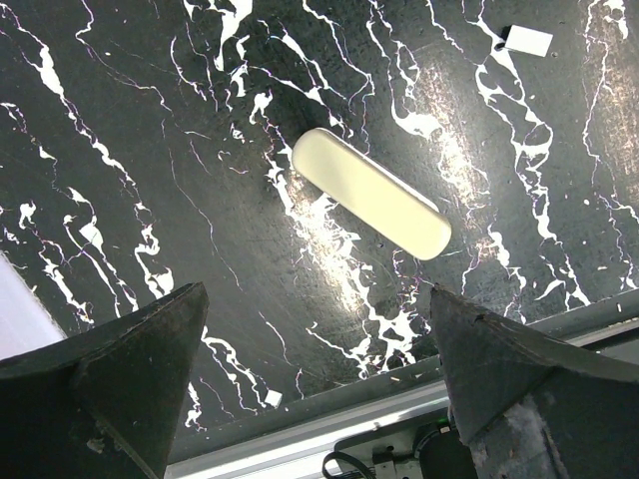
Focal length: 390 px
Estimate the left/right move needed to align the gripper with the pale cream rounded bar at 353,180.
right by 2 cm
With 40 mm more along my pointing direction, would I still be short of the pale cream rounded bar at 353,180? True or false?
true
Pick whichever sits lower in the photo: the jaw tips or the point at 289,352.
the point at 289,352
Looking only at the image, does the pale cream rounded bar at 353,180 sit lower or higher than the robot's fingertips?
higher
